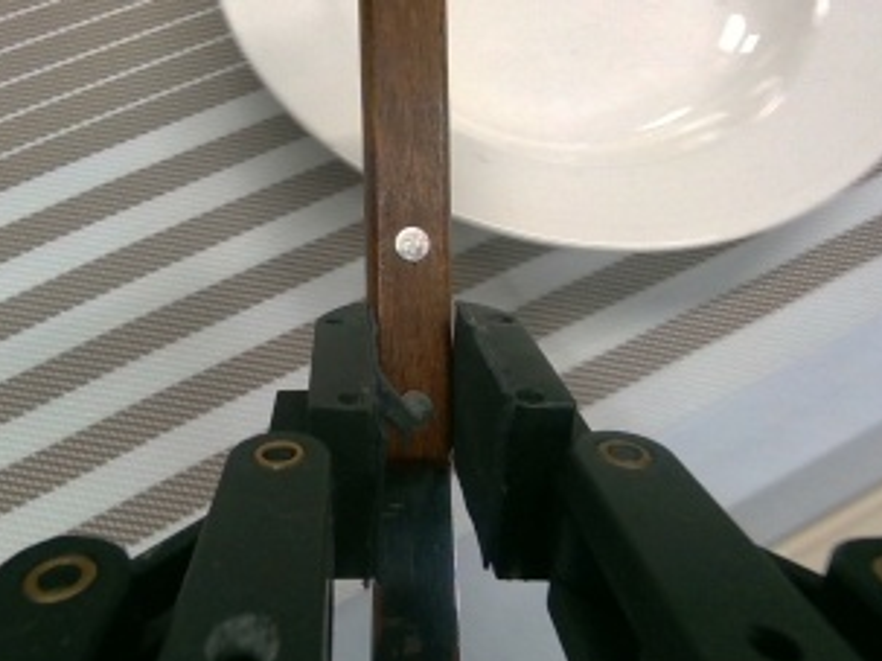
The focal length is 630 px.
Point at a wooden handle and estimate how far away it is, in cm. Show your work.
Location: (394, 155)
Opposite edges: (368, 232), (446, 230)
Span in the image = √((446 - 368)² + (232 - 230)²) = 78 px
Real span ≈ 1.2 cm
Depth = focal length · real span / span in the image = 630 · 1.2 / 78 = 9.7 cm
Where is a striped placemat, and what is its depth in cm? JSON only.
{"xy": [59, 211], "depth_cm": 18.9}
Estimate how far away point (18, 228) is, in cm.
18.7
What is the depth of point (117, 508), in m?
0.164
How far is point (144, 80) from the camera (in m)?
0.204
